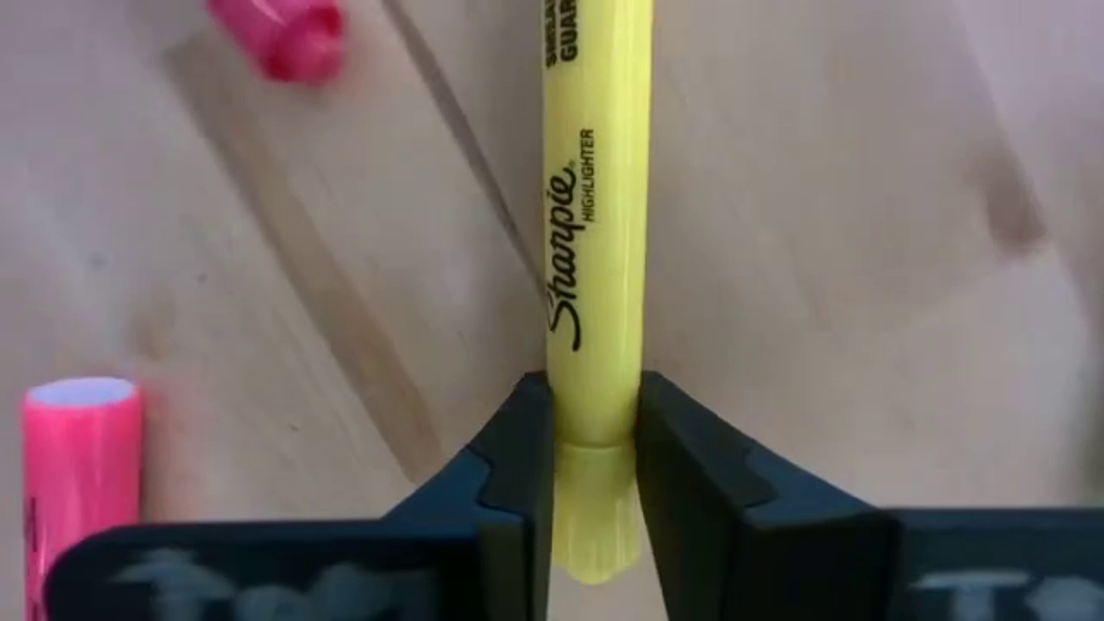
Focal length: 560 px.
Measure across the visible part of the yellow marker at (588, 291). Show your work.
Real span ≈ 1.6 cm
Edges: (545, 291), (642, 291)
Span in the image = 642 - 545 = 97 px
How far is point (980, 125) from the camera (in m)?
0.102
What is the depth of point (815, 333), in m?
0.110
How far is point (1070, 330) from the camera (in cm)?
10.7
